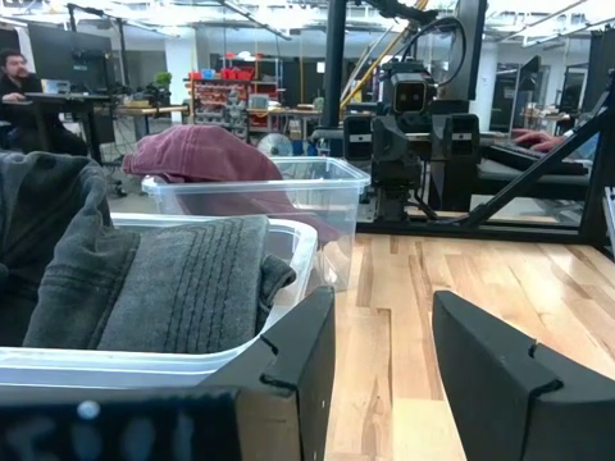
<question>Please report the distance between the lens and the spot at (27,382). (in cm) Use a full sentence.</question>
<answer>In this image, the depth of the spot at (27,382) is roughly 17.6 centimeters.</answer>
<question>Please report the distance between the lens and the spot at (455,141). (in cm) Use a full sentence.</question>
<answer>In this image, the depth of the spot at (455,141) is roughly 56.4 centimeters.</answer>
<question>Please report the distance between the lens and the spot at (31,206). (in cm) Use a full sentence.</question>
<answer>In this image, the depth of the spot at (31,206) is roughly 28.3 centimeters.</answer>
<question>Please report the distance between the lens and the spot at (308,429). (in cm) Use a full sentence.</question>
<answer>In this image, the depth of the spot at (308,429) is roughly 6.7 centimeters.</answer>
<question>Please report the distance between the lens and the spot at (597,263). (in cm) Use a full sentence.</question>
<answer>In this image, the depth of the spot at (597,263) is roughly 62.1 centimeters.</answer>
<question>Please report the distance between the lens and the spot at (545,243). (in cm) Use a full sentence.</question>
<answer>In this image, the depth of the spot at (545,243) is roughly 70.8 centimeters.</answer>
